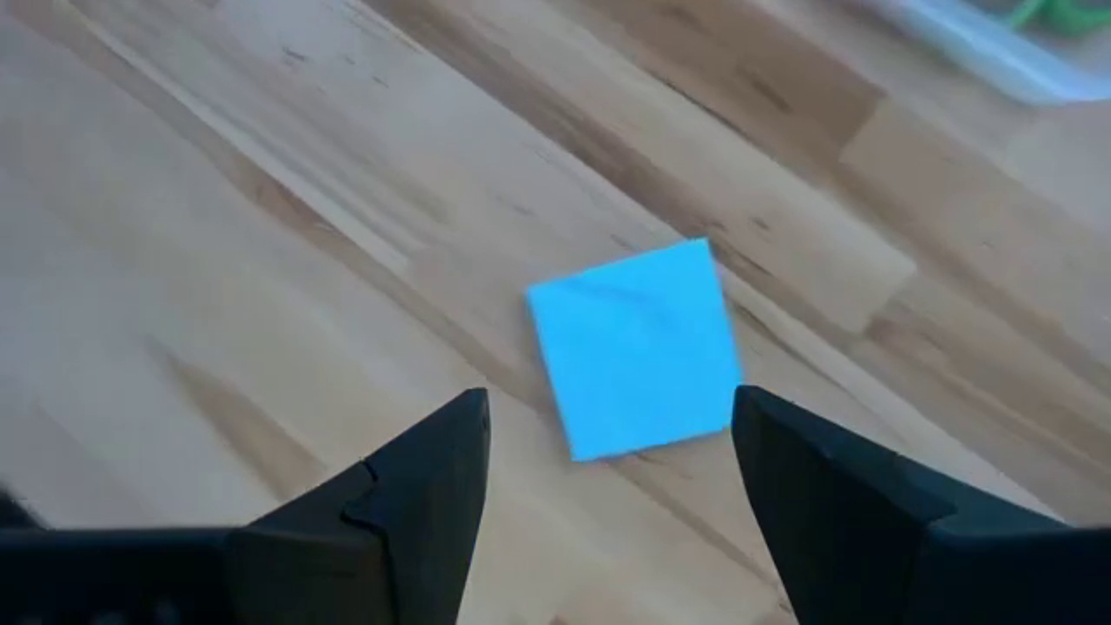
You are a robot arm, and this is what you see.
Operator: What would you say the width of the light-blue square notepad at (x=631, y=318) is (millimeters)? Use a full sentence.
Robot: The light-blue square notepad at (x=631, y=318) is approximately 76 mm in width.
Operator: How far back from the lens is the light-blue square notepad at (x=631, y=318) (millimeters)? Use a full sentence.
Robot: Relative to the camera, the light-blue square notepad at (x=631, y=318) sits at a depth of 230 mm.
